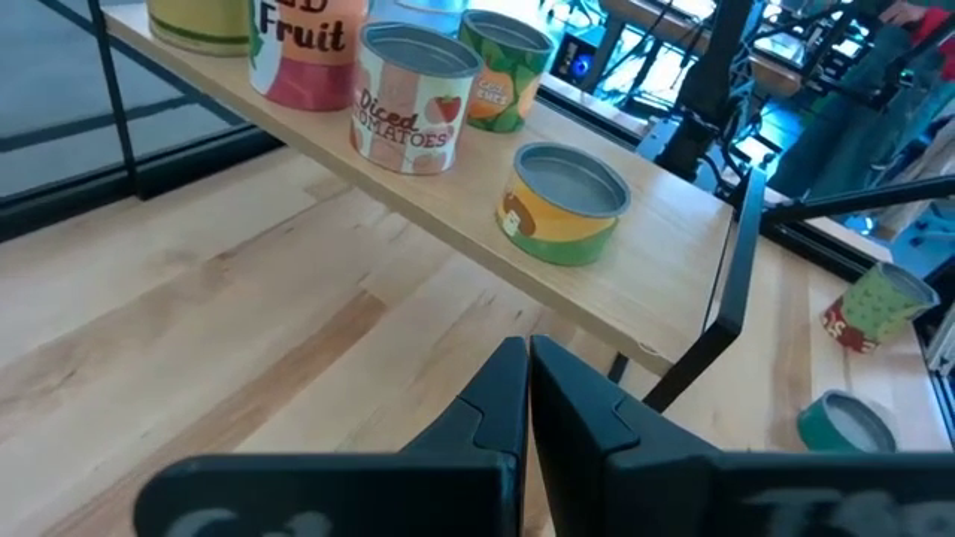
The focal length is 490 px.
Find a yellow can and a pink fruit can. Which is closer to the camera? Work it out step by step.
Yellow can: at (200, 24), depth: about 28.3 cm
Pink fruit can: at (415, 73), depth: about 22.9 cm
Depths: 22.9 < 28.3
Closer: pink fruit can
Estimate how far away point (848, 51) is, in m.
1.692
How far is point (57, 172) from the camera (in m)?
1.532
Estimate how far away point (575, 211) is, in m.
0.226
